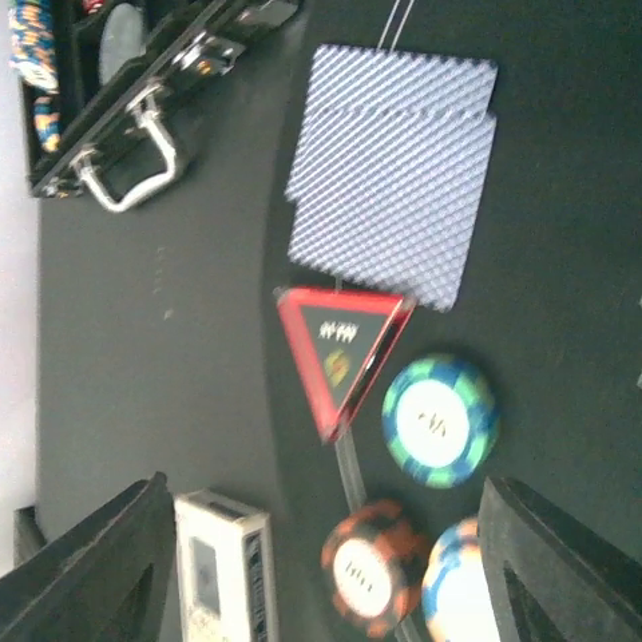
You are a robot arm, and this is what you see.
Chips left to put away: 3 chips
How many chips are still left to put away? There are 3 chips left to put away.
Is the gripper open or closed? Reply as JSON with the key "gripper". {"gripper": "open"}
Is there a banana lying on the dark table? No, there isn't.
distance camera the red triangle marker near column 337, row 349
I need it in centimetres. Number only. 21.0
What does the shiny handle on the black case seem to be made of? Silvery metal
